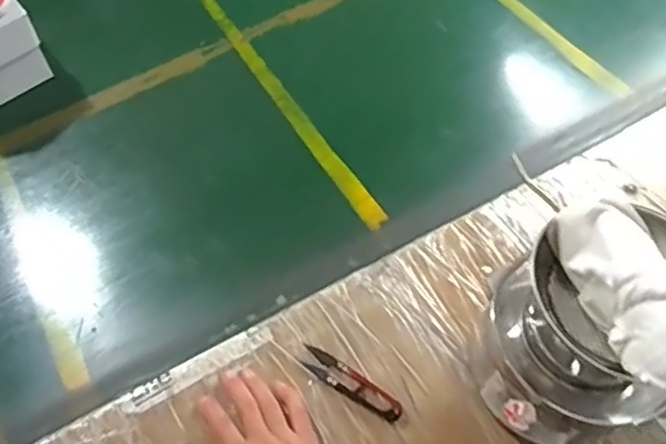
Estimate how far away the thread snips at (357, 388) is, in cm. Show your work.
Opposite edges: (305, 347), (403, 410)
Actual size ≈ 10.4 cm
Size in pixels = √((403 - 305)² + (410 - 347)²) = 117 px
Focal length ≈ 650 px
Distance = focal length · actual size / size in pixels = 650 · 10.4 / 117 = 57.8 cm
